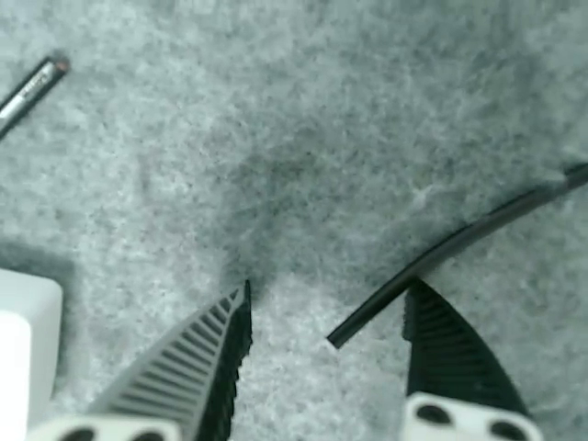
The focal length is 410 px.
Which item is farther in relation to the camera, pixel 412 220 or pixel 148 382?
pixel 412 220

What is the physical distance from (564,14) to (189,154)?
9.6 cm

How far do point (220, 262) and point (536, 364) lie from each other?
10.5cm

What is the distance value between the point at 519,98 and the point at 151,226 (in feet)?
0.327

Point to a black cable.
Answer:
[459,241]

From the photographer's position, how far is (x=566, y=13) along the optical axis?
0.097 meters

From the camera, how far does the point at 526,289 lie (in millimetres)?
122

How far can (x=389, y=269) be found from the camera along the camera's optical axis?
0.388ft

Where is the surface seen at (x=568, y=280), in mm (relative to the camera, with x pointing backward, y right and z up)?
(-122, 81, -17)

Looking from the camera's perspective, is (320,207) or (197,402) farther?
(320,207)

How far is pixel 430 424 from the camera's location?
70 mm

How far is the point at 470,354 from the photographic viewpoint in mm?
88

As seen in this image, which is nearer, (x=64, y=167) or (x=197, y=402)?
(x=197, y=402)

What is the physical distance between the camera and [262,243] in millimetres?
114

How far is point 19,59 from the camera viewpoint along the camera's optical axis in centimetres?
9.6

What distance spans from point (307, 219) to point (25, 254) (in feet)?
0.251

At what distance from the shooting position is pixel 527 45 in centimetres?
9.9

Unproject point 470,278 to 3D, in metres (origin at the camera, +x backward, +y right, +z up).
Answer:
(-0.120, 0.052, -0.017)
